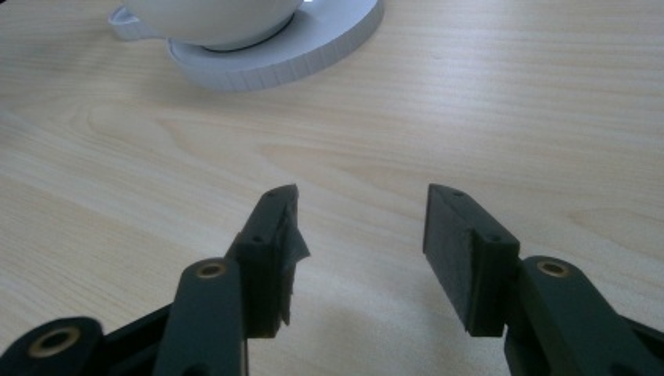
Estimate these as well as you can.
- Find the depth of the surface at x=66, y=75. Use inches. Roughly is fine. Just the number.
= 11
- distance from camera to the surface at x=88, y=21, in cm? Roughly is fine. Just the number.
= 37
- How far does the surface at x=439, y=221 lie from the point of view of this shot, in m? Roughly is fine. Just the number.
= 0.09
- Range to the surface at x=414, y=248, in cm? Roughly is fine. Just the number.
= 13
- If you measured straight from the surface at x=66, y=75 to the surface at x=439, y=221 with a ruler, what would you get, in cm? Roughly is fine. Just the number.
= 34
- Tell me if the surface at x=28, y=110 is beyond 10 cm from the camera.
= yes
